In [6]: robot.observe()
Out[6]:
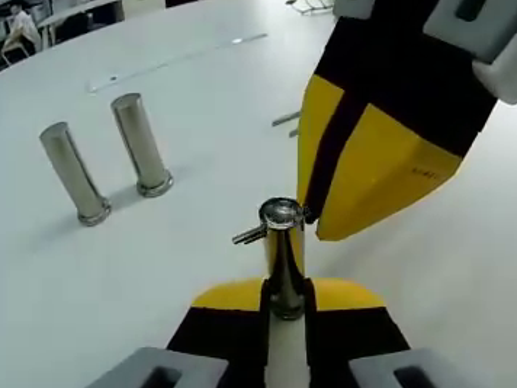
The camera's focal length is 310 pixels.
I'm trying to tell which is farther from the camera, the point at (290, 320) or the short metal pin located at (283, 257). the point at (290, 320)
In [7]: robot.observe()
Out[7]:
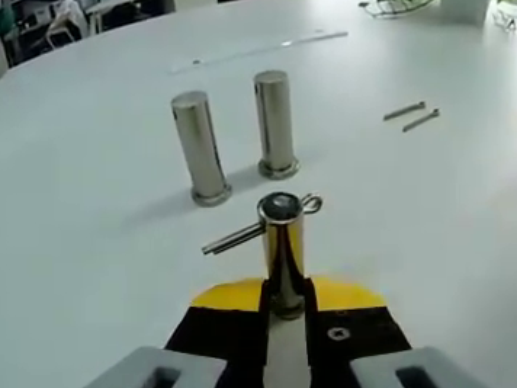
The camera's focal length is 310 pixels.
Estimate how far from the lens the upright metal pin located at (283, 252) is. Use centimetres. 9.8 centimetres
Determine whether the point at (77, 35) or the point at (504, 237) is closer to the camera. the point at (504, 237)
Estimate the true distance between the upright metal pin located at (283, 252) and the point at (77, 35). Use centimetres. 424.4 centimetres
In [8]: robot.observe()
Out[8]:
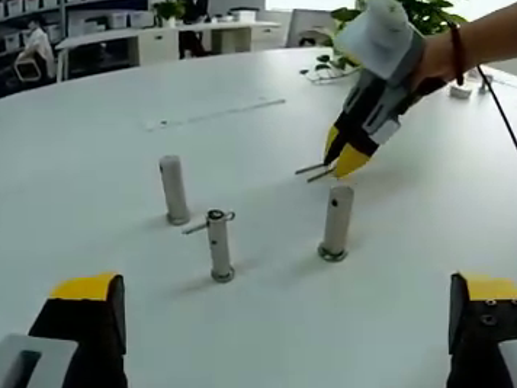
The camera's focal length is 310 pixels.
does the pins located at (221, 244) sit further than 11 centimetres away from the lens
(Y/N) Y
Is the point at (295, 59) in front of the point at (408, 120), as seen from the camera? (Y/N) N
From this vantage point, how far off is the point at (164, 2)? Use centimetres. 284.6 centimetres
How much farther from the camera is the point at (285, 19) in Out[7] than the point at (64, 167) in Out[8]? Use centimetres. 18.3 centimetres
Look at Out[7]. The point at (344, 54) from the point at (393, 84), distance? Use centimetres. 11.1 centimetres
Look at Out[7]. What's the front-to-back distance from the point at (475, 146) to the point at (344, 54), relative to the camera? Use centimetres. 16.9 centimetres
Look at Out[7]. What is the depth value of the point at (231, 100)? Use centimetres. 28.5 centimetres
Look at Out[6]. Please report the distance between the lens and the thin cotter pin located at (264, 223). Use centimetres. 9.3 centimetres
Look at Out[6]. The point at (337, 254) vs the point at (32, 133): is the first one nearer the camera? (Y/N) Y
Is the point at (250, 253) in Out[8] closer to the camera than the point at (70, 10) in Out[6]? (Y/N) Y
